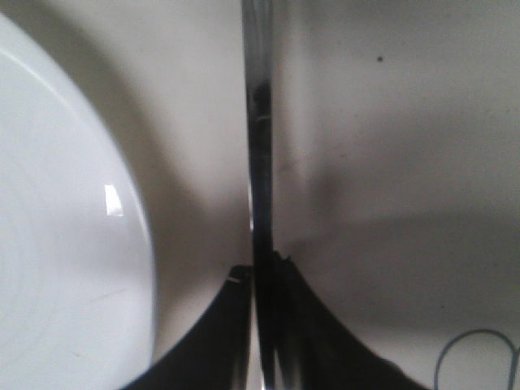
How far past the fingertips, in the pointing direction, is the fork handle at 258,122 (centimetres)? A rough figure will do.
approximately 2 centimetres
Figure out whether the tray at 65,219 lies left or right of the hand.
left
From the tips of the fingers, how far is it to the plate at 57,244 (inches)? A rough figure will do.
approximately 3 inches
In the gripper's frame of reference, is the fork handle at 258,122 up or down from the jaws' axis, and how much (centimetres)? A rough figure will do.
5 centimetres up
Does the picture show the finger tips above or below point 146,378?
above
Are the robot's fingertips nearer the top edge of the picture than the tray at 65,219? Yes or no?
no
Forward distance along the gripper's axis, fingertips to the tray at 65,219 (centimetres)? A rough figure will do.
approximately 2 centimetres
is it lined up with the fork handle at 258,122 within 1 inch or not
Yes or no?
no
